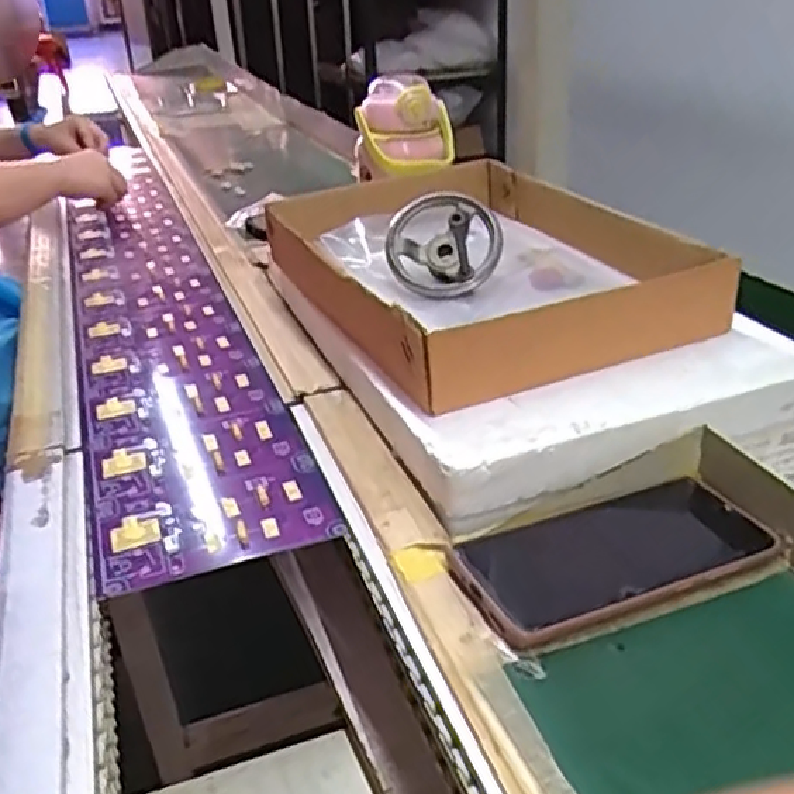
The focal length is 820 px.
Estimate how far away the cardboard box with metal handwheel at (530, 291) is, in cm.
66.9
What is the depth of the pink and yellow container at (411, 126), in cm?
85.4
